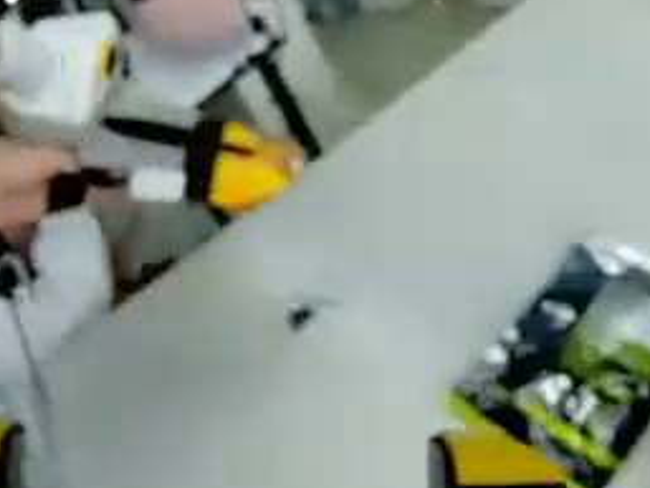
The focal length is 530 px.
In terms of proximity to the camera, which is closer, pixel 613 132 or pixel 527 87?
pixel 613 132

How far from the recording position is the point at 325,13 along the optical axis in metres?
4.156

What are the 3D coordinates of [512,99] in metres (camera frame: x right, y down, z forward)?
(0.209, -0.149, 0.549)

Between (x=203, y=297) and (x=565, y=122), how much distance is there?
1.272 feet

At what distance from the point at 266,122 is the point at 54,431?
5.995 ft

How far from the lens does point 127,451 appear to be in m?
0.377

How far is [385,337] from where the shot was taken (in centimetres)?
37.5

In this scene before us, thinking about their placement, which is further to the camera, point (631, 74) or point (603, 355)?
point (631, 74)

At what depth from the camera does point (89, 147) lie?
29.9cm

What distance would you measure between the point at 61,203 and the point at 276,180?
154 mm

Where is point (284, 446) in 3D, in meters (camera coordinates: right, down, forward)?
(-0.022, 0.131, 0.332)

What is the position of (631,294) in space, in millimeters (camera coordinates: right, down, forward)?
(196, 36, 302)

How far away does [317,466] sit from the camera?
12.20 inches

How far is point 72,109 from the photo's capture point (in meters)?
0.278

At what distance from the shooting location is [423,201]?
0.481 m

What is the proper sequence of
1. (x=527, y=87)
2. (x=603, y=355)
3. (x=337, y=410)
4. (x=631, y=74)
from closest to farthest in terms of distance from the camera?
(x=603, y=355) < (x=337, y=410) < (x=631, y=74) < (x=527, y=87)

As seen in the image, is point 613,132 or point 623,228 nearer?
point 623,228

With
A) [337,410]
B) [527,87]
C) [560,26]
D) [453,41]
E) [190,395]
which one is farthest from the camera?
[453,41]

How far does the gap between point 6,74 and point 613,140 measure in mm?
467

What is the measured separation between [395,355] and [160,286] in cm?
30.5

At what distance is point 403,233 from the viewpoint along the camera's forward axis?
0.459 m

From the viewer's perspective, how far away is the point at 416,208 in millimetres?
479

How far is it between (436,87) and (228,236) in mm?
321
